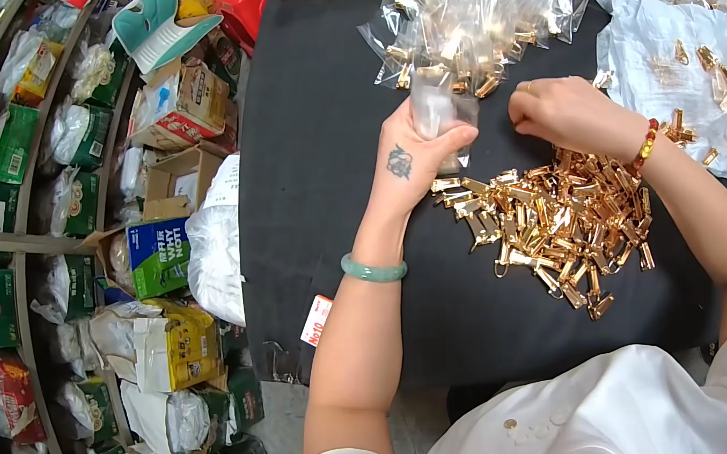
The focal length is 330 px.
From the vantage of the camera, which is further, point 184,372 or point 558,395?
point 184,372

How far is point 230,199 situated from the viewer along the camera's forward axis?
0.436m

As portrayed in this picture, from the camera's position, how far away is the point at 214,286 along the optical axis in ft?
1.425

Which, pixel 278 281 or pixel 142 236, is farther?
pixel 142 236

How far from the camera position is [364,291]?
11.11 inches

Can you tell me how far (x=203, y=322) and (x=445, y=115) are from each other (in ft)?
3.068

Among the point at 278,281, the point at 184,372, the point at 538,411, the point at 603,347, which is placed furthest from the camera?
the point at 184,372

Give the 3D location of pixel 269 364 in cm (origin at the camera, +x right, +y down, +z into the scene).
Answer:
(-11.6, 15.8, 35.6)

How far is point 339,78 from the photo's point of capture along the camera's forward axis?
0.369m

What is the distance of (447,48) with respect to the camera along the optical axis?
0.338 meters

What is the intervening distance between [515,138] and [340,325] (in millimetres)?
272

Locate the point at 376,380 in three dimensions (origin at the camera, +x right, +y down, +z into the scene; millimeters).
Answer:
(9, 134, 267)

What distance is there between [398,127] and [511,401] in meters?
0.242

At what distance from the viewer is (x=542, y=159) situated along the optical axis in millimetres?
330

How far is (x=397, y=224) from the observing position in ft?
0.938

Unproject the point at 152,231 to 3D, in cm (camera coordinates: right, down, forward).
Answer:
(-63.1, -0.5, 83.5)

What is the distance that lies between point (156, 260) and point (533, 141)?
0.983m

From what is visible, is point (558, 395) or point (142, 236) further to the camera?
point (142, 236)

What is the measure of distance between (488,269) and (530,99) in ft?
0.559

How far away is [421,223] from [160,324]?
77.6cm

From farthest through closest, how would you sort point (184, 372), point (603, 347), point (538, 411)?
point (184, 372) > point (603, 347) > point (538, 411)

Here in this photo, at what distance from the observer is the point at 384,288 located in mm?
289

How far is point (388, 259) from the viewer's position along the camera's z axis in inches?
11.33
